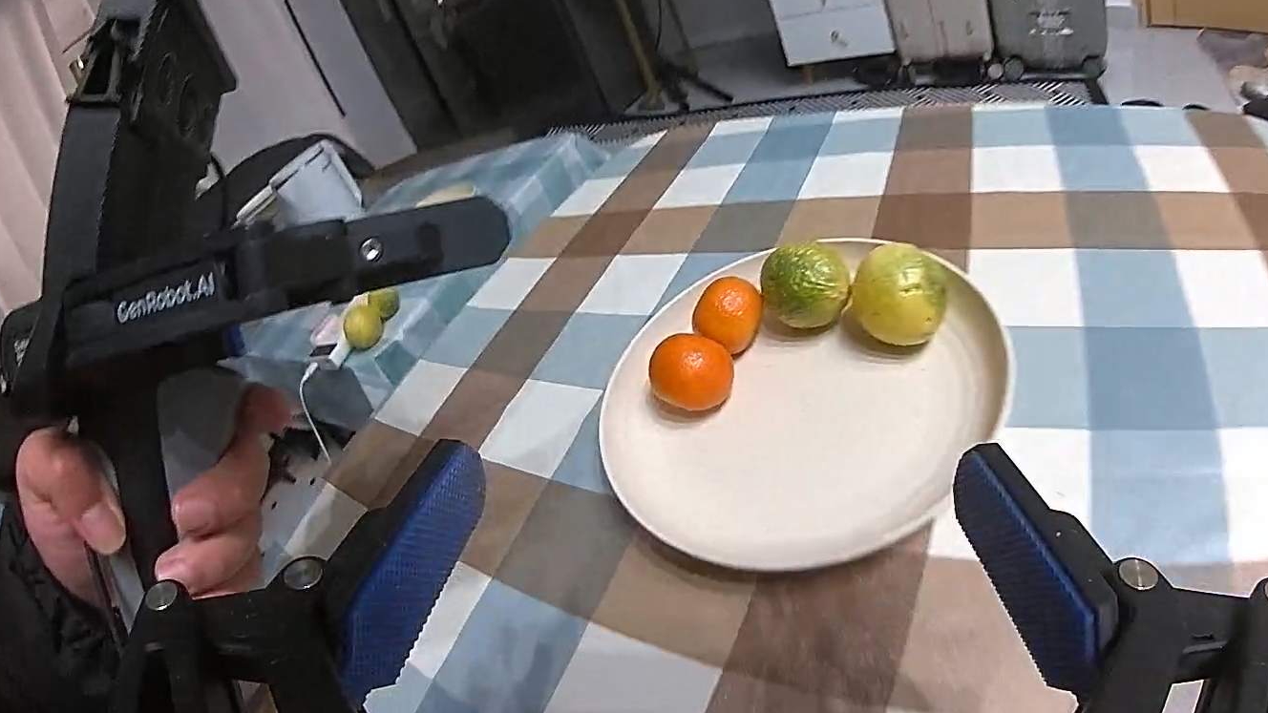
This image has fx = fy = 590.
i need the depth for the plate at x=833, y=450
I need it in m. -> 0.249 metres.
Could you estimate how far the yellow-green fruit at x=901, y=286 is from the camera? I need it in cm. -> 25.7 centimetres.
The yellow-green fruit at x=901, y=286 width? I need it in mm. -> 45 millimetres.
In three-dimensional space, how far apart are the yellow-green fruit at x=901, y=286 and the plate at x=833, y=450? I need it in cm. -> 7.9 centimetres.
